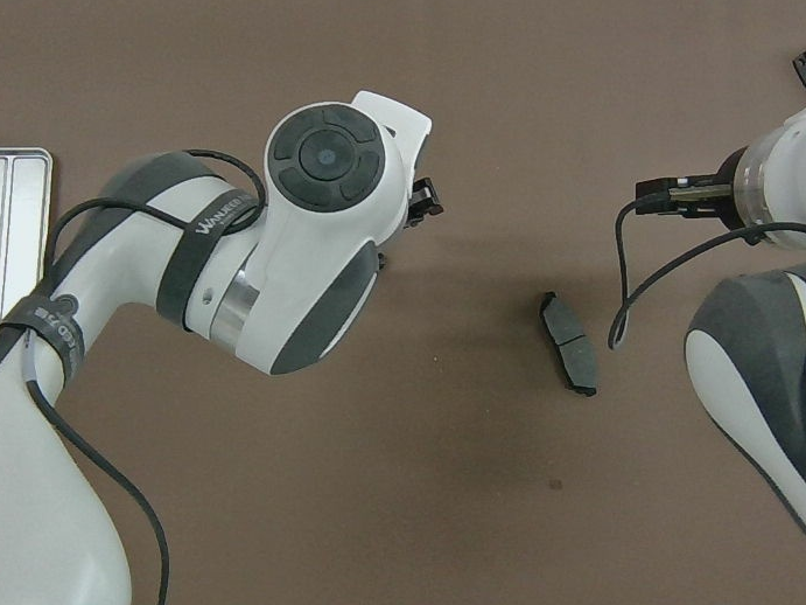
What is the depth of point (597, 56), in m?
0.920
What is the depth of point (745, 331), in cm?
43.1
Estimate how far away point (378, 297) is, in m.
0.878
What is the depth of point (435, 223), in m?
0.885
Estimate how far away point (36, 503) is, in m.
0.382
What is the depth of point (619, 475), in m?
0.852
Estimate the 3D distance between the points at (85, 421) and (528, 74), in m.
0.618
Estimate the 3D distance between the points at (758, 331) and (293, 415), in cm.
54.9
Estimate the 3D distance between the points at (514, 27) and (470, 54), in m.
0.063
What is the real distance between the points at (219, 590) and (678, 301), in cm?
57.7
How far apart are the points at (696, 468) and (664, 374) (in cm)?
10.4
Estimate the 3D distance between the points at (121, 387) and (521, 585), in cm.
47.3
